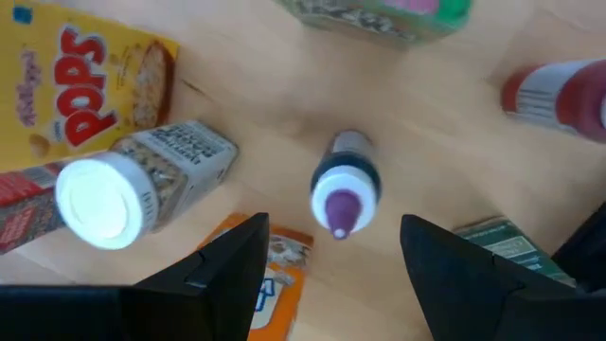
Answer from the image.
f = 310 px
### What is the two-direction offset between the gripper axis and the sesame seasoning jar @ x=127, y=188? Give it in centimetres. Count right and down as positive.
(-8.8, -0.4)

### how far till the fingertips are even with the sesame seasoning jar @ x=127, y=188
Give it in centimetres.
2.6

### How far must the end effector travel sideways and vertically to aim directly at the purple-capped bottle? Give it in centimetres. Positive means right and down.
(+0.7, -0.8)

